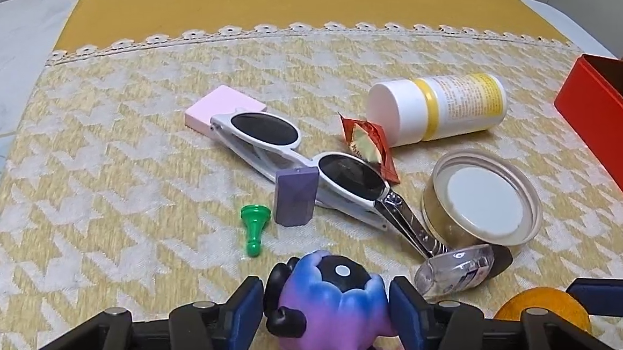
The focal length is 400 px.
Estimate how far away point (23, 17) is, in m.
0.354
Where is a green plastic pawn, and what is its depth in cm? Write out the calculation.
Location: (254, 215)
Opposite edges: (255, 204), (255, 256)
Size in the image = 256 − 204 = 52 px
Physical size ≈ 2.7 cm
Distance from the camera = focal length × physical size ÷ size in the image = 400 × 2.7 ÷ 52 = 20.8 cm
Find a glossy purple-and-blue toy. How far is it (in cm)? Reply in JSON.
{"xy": [325, 307], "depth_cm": 14.1}
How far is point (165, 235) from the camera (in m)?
0.208
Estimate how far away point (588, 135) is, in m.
0.329
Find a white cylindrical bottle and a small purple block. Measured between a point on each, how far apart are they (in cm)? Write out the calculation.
White cylindrical bottle: at (412, 111), depth ≈ 25.0 cm
Small purple block: at (296, 191), depth ≈ 20.9 cm
Offset across the image ≈ 8.7 cm
Depth offset = 25.0 − 20.9 = 4.1 cm
Straight-line distance = √(offset across the image² + depth offset²) = √(8.7² + 4.1²) = 9.6 cm
